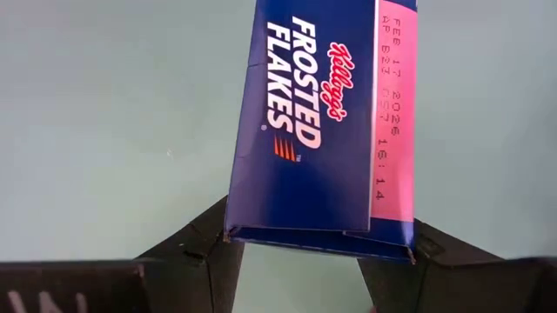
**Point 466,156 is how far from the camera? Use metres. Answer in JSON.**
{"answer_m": 0.257}

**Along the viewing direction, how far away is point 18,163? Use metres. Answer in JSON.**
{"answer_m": 0.228}

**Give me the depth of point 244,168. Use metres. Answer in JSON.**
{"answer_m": 0.069}

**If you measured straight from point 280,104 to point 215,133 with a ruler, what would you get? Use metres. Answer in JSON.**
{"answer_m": 0.179}

